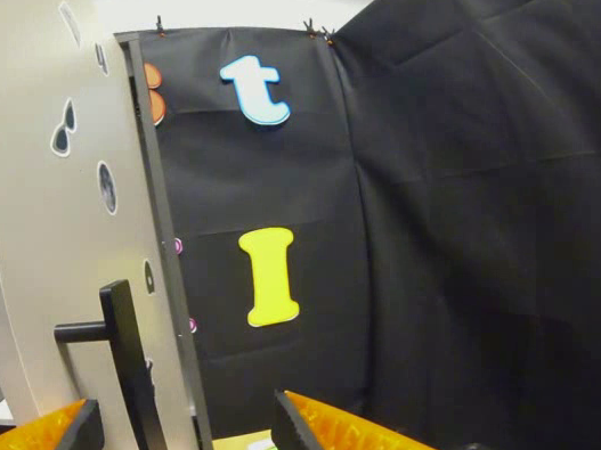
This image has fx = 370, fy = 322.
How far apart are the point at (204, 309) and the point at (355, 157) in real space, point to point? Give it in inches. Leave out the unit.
29.7
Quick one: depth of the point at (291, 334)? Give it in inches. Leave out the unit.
44.3
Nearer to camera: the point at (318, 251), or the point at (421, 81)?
point at (421, 81)
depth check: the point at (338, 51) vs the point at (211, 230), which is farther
point at (338, 51)
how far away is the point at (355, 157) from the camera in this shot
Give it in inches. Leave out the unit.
50.1
